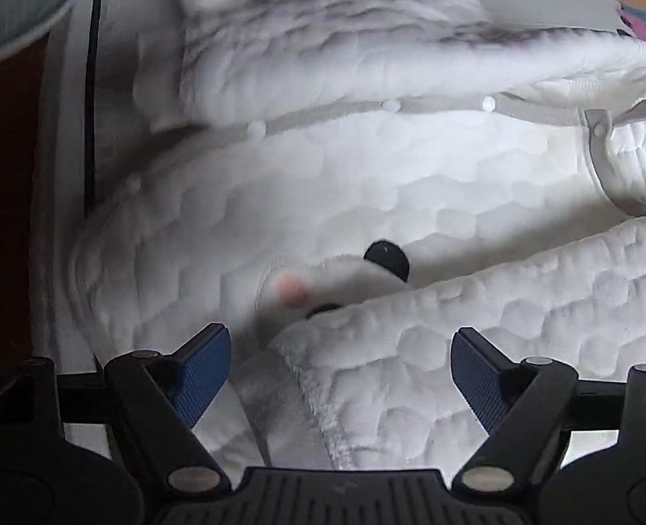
Would the spot at pixel <397, 128> be more than 4.5 inches from the camera in this shot? Return a boolean. -> true
Roughly how far is the spot at pixel <357, 321> from the spot at pixel <548, 283> in the actual scene? Reply in plain English. -> That's roughly 3.7 inches.
What distance is the spot at pixel <240, 121> from the camera at? Reply in plain English. -> Looks like 7.5 inches.
I'd like the distance from the camera to the spot at pixel <93, 176>. Reply in plain English. -> Approximately 9.5 inches.
